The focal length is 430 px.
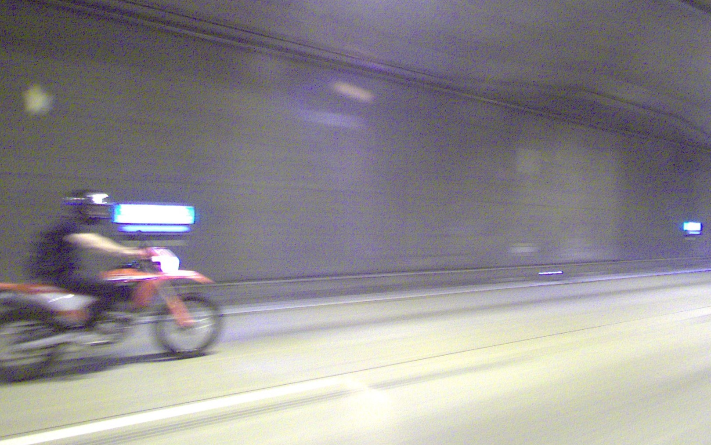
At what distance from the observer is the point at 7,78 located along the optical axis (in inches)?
272

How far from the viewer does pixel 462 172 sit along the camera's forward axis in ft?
38.6

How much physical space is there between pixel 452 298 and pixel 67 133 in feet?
24.1

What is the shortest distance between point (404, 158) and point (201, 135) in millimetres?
4802

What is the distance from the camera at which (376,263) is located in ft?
34.4

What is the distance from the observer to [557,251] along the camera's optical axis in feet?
46.0

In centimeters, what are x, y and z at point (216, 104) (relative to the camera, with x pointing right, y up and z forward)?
(-272, 220, 851)

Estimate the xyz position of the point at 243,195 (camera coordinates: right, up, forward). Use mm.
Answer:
(-2270, 536, 8820)

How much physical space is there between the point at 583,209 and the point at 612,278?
11.7ft

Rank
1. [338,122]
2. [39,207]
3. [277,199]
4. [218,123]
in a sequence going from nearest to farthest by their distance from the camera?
[39,207]
[218,123]
[277,199]
[338,122]

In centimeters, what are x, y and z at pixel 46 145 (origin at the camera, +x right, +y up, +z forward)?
(-508, 122, 725)

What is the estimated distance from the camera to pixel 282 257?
30.4 ft

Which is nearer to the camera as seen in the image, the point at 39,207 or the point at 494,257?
the point at 39,207

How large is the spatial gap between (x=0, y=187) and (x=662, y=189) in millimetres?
20909

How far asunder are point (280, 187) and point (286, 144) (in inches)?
35.7

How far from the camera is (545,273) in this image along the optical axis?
12.1 metres

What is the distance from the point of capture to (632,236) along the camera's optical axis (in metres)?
16.3

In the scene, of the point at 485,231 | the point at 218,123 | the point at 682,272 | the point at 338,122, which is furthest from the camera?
the point at 682,272

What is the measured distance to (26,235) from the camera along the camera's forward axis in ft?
23.5

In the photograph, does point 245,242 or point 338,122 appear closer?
point 245,242

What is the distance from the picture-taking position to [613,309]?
24.5 feet

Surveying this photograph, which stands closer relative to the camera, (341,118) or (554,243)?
(341,118)

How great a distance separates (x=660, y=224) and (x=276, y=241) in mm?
16228
